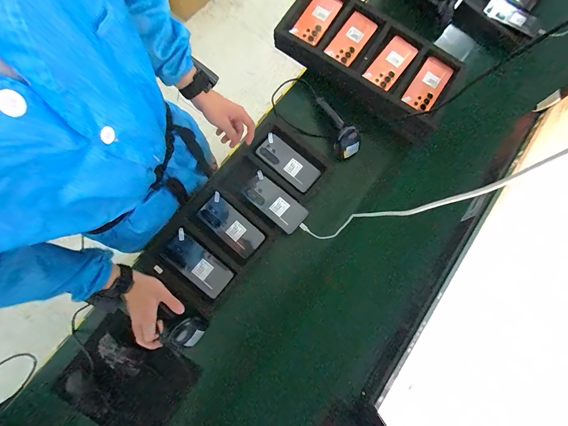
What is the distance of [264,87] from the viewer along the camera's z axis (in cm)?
156.2

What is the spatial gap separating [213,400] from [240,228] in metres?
0.381

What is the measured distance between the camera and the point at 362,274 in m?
0.607

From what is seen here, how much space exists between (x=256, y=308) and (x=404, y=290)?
333 millimetres

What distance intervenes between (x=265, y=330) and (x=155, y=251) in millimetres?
313

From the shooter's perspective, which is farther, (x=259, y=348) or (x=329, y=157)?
(x=329, y=157)

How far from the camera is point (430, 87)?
0.719m

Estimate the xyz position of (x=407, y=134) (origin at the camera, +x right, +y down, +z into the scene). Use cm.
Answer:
(31.9, -20.4, 69.4)

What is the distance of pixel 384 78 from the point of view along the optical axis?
708 millimetres

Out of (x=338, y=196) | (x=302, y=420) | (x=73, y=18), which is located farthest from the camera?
(x=338, y=196)

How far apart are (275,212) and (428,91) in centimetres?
52.1

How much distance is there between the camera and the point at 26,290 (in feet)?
1.204

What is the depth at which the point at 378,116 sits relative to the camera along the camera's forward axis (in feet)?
2.344

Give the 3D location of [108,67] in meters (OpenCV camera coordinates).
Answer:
(-0.191, -0.159, 0.291)

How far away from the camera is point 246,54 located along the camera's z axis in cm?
151.3

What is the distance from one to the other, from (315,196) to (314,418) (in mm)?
478

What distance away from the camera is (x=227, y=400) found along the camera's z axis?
22.83 inches

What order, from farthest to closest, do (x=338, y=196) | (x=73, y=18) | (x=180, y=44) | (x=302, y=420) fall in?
(x=338, y=196) > (x=302, y=420) > (x=180, y=44) > (x=73, y=18)

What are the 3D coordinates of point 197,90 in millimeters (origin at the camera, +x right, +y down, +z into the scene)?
(-160, -227, 496)

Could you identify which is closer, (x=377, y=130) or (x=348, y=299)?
(x=348, y=299)

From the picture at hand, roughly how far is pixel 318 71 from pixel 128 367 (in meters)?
0.856

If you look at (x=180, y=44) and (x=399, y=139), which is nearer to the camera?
(x=180, y=44)

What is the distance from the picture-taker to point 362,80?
0.708m
